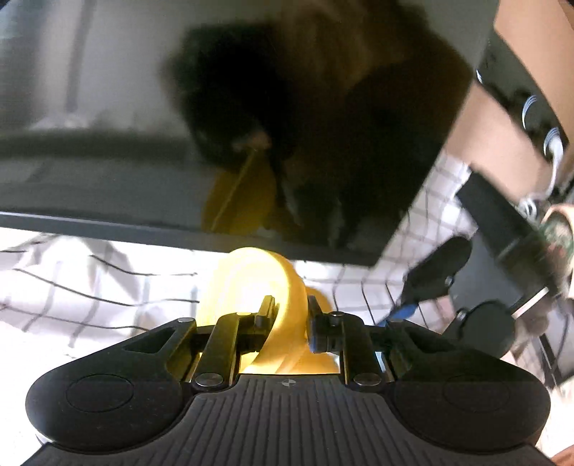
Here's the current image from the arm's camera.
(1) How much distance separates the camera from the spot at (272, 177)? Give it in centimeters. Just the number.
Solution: 17.6
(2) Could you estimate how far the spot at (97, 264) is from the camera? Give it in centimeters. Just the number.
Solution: 21.7
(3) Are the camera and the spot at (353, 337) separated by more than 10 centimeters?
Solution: No.
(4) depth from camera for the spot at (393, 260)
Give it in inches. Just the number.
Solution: 14.7
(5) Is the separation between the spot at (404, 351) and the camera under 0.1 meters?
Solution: Yes.
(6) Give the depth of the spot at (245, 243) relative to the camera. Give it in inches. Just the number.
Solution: 8.6
